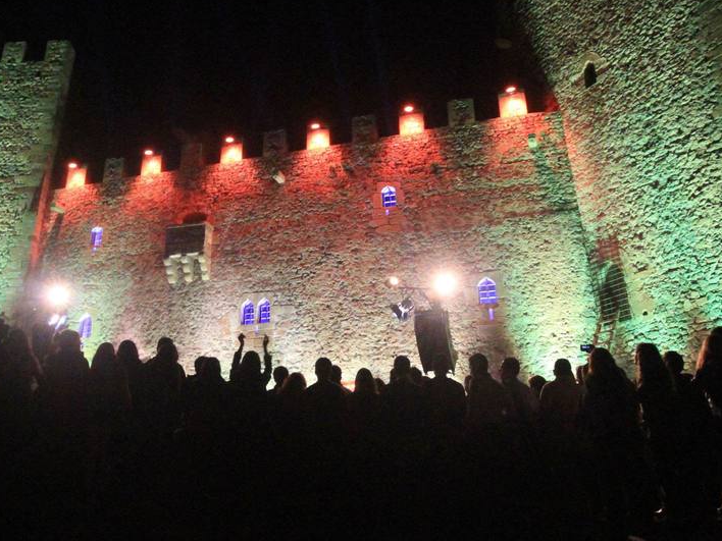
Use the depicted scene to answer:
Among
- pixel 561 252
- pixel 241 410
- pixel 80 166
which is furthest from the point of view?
pixel 80 166

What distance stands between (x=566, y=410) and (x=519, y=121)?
8943 mm

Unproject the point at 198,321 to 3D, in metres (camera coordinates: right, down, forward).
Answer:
(-3.61, 1.12, 14.20)

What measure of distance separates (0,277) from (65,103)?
5.27m

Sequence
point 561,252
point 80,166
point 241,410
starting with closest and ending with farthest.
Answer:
point 241,410
point 561,252
point 80,166

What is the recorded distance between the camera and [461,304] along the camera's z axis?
43.1 feet

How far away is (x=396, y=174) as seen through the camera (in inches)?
571

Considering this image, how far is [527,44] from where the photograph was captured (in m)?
14.4

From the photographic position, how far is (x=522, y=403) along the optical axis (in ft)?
20.7

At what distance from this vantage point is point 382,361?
13173 mm

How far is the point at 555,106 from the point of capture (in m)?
13.8

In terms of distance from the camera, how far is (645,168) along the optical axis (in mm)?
11424

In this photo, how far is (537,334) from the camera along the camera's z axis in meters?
12.5

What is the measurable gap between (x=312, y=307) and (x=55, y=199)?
24.8ft

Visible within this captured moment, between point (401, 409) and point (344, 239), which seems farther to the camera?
point (344, 239)

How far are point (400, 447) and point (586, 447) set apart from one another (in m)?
1.61

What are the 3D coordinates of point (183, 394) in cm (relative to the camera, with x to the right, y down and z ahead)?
(-155, 107, 563)

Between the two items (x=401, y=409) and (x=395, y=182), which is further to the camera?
(x=395, y=182)

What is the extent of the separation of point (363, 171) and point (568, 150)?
443cm

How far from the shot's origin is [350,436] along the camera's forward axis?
498cm

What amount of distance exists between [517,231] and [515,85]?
359 cm

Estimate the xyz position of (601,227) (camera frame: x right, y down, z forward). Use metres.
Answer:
(4.46, -0.82, 12.26)
